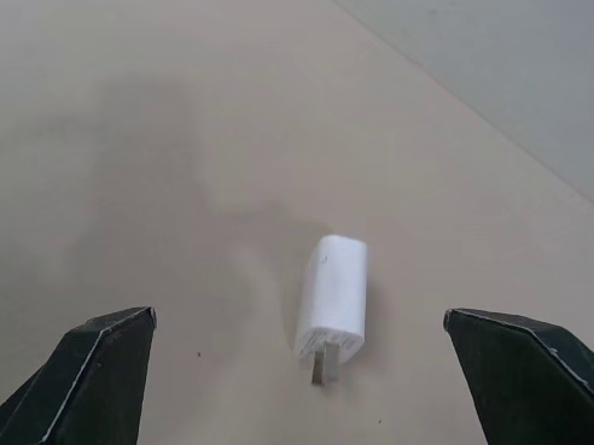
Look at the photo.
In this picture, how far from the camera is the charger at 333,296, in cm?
21 cm
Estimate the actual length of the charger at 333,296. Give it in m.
0.07 m
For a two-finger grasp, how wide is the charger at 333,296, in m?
0.03 m
